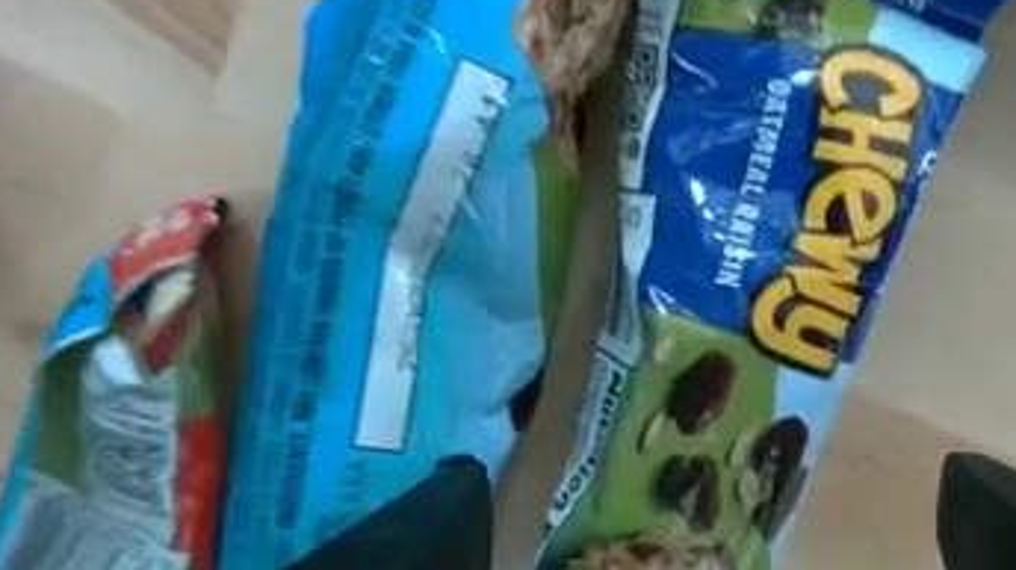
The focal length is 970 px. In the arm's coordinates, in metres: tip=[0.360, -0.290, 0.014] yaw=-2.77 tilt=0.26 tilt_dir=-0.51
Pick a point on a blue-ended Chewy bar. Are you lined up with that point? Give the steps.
Blue-ended Chewy bar: at (420, 231)
Spot straight below the gripper: (739, 506)
Offset right in the image: about -0.033 m
Offset up in the image: about 0.031 m
Image right, in the arm's axes = (cos(yaw), sin(yaw)) = (cos(-2.77), sin(-2.77)) = (-0.932, -0.363)
Image up, in the arm's axes = (-sin(yaw), cos(yaw)) = (0.363, -0.932)
Move = offset right * image right + offset up * image up = -0.033 * (-0.932, -0.363) + 0.031 * (0.363, -0.932) = (0.042, -0.017) m
Target = tip + move = (0.360, -0.290) + (0.042, -0.017) = (0.402, -0.307) m
Distance to move = sqrt(0.042^2 + (-0.017)^2) = 0.045 m
Lined up (within 0.02 m)? 0.045 >= 0.02, so no
